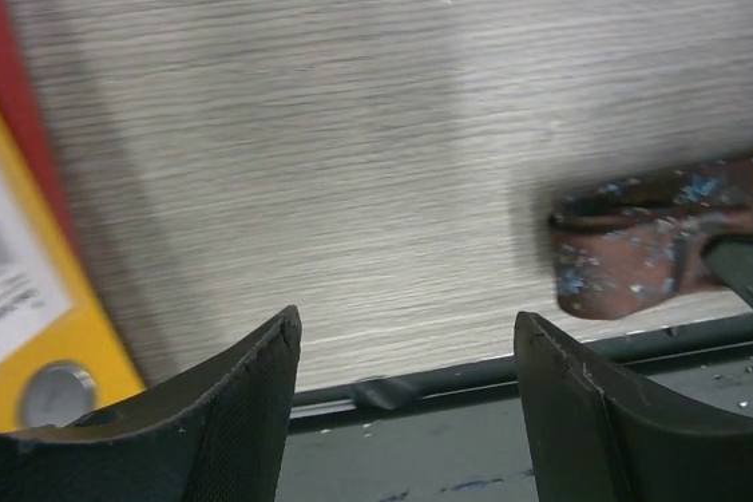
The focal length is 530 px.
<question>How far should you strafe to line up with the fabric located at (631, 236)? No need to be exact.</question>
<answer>Around 93 mm to the right.</answer>
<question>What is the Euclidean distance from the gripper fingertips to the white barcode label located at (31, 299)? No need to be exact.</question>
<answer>Around 123 mm, I'd say.</answer>
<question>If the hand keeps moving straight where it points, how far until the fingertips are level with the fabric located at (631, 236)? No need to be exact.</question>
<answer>About 69 mm along the axis.</answer>
